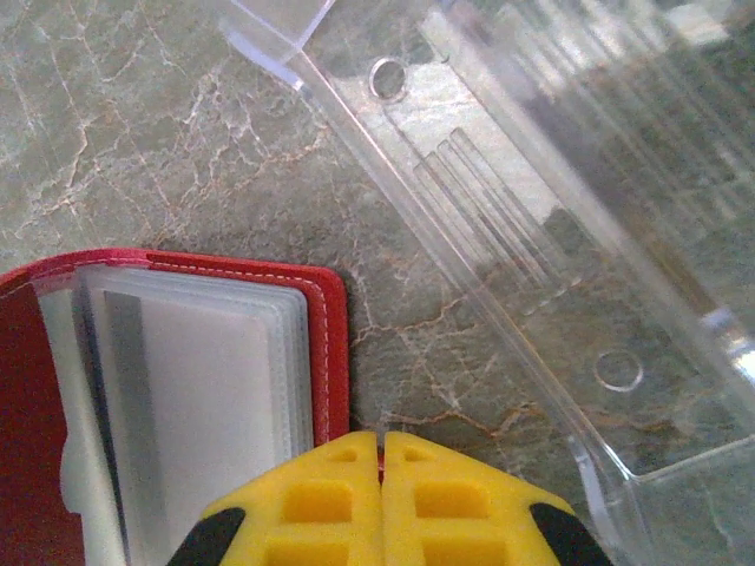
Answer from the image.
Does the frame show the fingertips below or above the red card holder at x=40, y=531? above
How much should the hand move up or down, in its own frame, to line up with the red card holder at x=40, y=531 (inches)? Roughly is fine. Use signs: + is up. -1
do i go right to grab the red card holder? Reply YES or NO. NO
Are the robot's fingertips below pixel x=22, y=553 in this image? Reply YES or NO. NO
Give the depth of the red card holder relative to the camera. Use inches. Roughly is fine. 4
